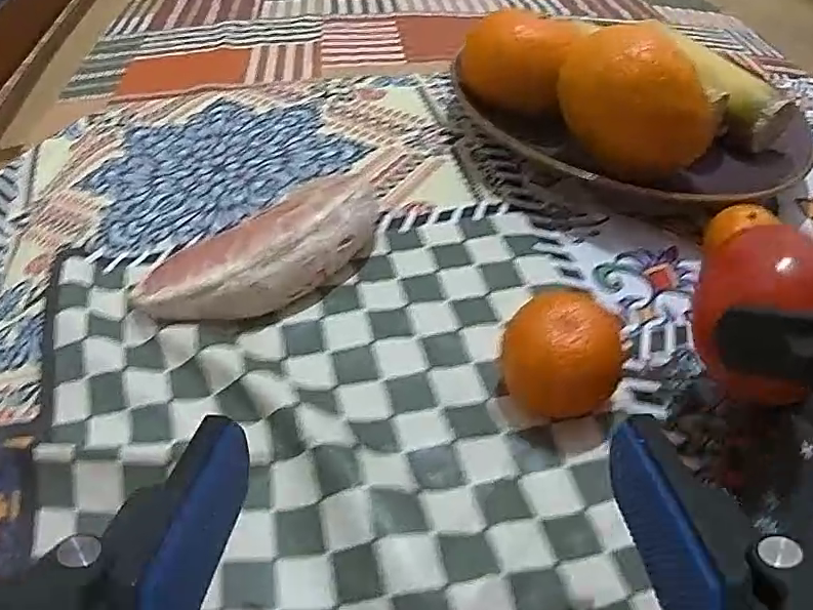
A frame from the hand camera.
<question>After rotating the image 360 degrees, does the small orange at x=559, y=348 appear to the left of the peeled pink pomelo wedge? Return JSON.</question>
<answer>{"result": "no"}</answer>
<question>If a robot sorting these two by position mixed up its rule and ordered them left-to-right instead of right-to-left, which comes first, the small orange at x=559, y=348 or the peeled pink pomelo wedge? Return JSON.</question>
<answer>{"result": "the peeled pink pomelo wedge"}</answer>
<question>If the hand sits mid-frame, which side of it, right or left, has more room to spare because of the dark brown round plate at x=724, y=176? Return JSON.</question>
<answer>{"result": "left"}</answer>
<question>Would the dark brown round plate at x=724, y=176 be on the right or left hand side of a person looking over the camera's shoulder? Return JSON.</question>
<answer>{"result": "right"}</answer>
